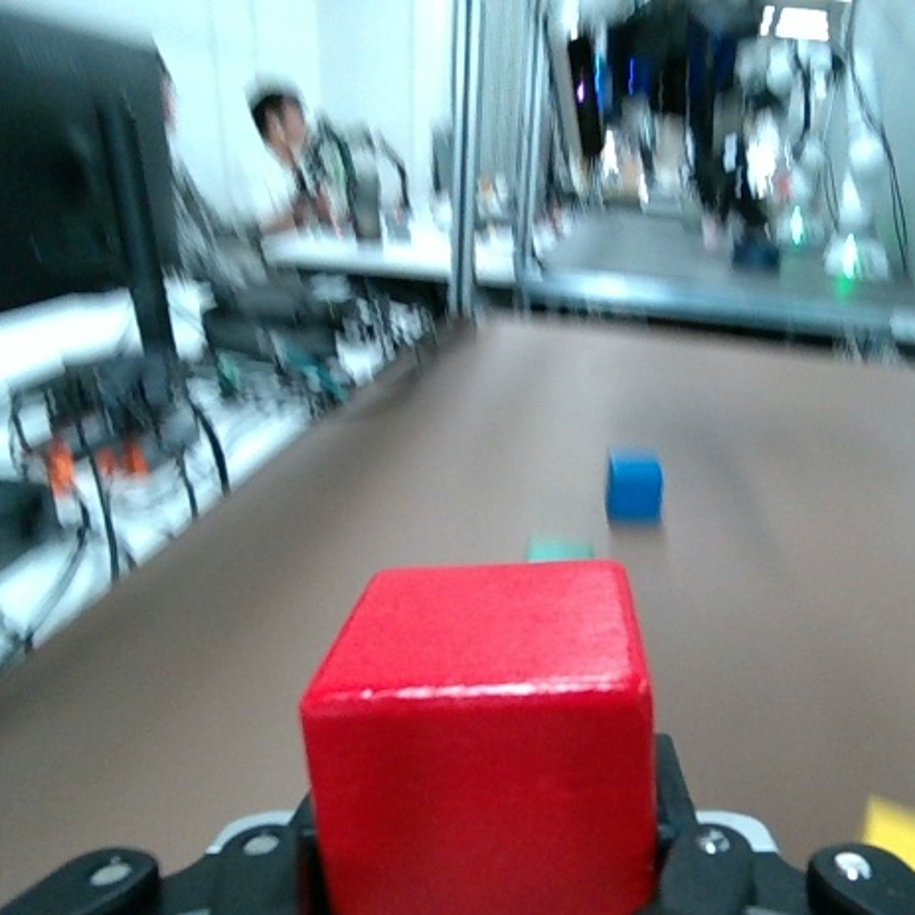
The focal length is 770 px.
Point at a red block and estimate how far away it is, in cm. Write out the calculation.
Pixel: (479, 700)
Endpoints: (309, 766), (652, 752)
Span in pixels = √((652 − 309)² + (766 − 752)²) = 343 px
True span ≈ 4.9 cm
Distance from the camera = focal length × true span ÷ span in pixels = 770 × 4.9 ÷ 343 = 11.0 cm
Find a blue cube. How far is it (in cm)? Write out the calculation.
Pixel: (633, 499)
Endpoints: (635, 451), (635, 522)
Span in pixels = 522 − 451 = 71 px
True span ≈ 6.7 cm
Distance from the camera = focal length × true span ÷ span in pixels = 770 × 6.7 ÷ 71 = 72.7 cm
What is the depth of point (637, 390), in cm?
111.4
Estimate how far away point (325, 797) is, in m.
0.110
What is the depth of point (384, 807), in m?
0.110
